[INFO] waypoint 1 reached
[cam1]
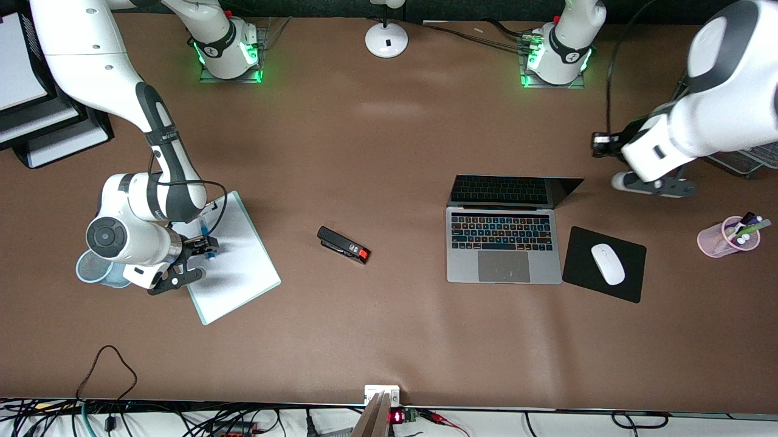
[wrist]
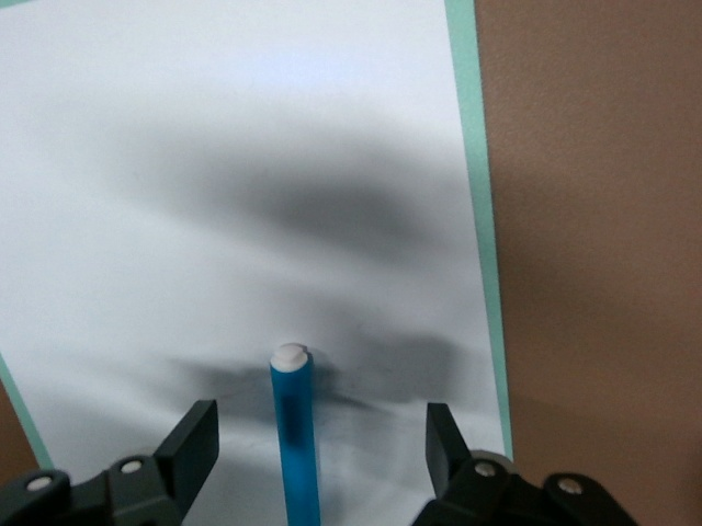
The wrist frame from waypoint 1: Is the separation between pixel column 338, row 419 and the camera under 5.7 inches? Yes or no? No
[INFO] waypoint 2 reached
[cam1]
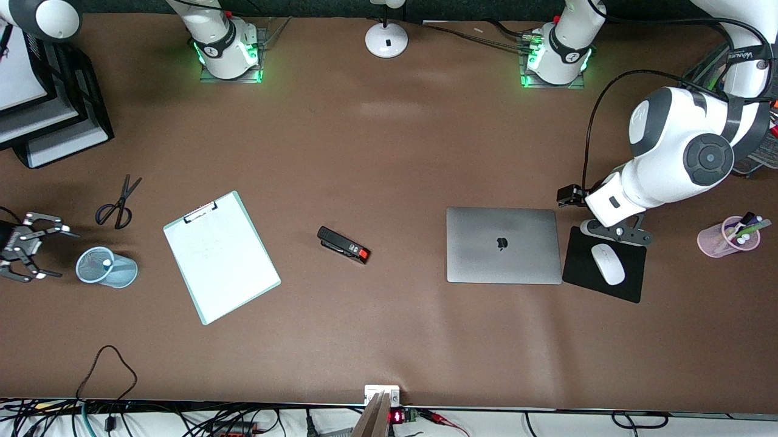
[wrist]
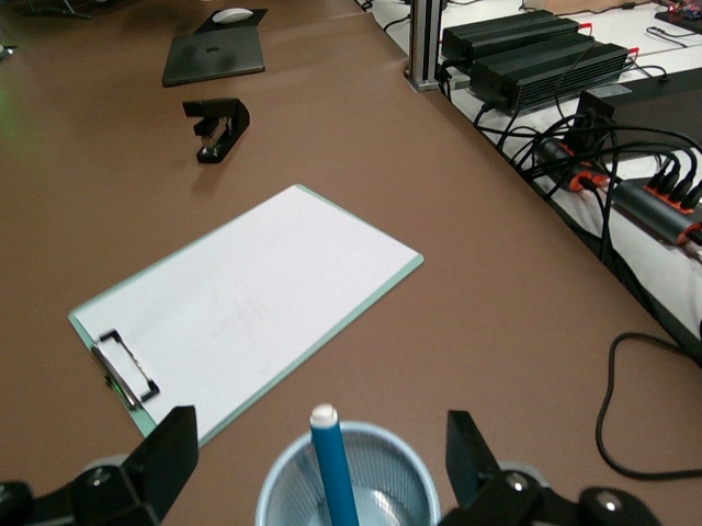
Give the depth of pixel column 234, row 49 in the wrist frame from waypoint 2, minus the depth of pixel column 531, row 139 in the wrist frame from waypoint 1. 32.1 inches
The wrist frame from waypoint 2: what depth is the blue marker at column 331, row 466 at 8.7 inches
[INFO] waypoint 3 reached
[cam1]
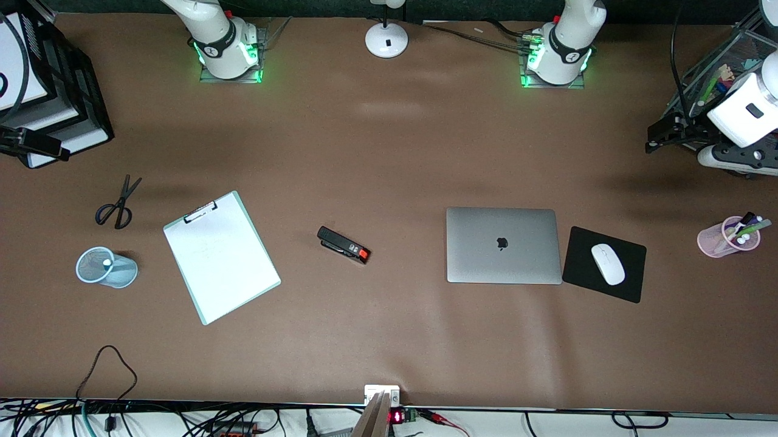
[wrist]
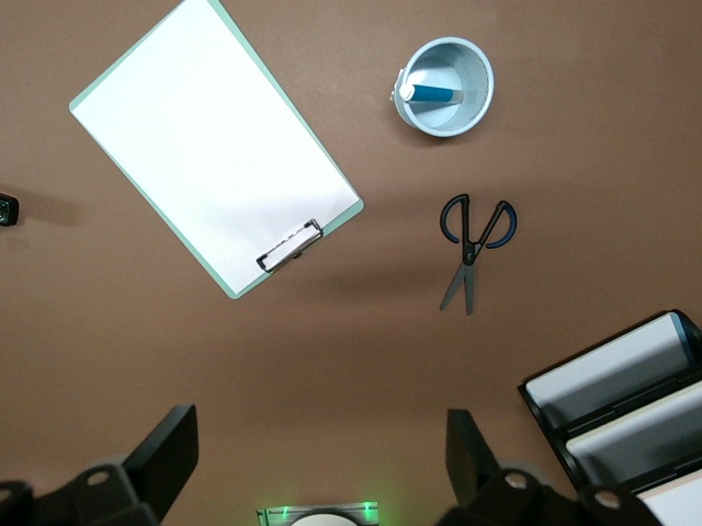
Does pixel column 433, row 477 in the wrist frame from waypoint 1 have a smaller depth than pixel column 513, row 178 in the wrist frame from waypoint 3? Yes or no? Yes
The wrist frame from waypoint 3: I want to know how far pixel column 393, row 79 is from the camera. 19.6 inches
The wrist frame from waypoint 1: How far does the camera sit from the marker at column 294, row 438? 7.1 inches
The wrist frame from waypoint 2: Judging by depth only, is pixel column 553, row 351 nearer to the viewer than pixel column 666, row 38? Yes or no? Yes
